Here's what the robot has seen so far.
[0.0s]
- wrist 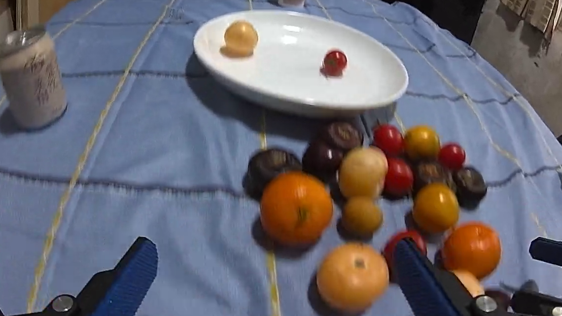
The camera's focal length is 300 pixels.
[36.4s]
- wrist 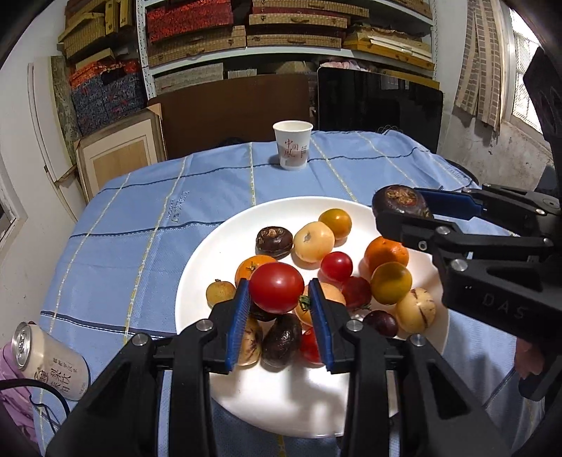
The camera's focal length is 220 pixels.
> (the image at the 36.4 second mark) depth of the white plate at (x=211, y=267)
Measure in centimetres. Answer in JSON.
{"result_cm": 21.2}
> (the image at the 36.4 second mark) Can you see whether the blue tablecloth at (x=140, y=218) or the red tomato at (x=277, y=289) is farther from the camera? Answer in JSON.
{"result": "blue tablecloth"}
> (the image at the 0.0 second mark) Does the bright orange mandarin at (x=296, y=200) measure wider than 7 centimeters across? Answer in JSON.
{"result": false}
